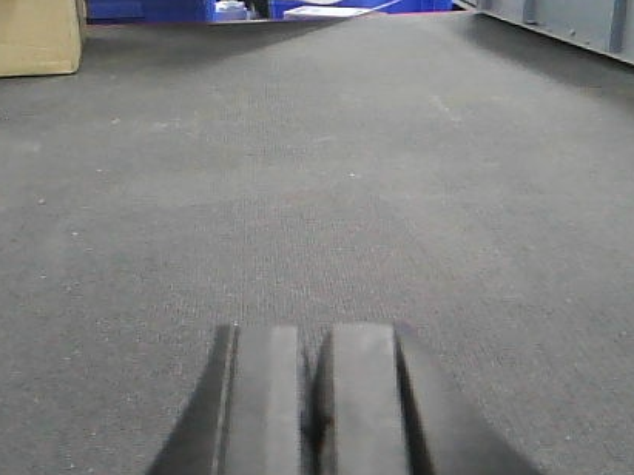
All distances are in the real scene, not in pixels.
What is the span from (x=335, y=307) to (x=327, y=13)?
110.6cm

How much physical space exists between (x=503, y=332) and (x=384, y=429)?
0.34 metres

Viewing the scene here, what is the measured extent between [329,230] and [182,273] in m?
0.11

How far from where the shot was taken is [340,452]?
8.5 centimetres

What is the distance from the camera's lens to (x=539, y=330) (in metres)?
0.41

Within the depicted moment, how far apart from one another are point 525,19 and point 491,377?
84.0cm

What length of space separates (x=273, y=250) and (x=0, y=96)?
0.53 metres

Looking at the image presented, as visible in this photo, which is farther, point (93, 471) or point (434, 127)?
point (434, 127)

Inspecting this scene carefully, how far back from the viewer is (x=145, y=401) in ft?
1.20

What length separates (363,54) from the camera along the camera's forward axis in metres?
1.03

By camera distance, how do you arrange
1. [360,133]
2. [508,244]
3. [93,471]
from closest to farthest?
[93,471] < [508,244] < [360,133]

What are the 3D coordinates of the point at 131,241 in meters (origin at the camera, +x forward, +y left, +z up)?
(0.520, 0.126, -0.002)

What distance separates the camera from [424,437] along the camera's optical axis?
0.08 meters

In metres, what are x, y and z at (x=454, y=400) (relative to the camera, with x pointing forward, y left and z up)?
(0.092, -0.016, -0.019)

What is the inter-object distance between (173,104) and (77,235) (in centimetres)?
33.2

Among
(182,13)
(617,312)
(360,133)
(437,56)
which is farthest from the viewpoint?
(182,13)

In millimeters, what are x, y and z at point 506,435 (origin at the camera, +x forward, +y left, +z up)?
(333, -80, -83)

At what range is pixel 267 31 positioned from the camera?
119.1 cm

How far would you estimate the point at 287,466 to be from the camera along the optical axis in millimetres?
81

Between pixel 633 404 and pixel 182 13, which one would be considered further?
pixel 182 13

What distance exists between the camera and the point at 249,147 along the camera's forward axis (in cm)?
69.8

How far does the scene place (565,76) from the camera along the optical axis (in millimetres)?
891

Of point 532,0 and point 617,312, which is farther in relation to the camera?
point 532,0
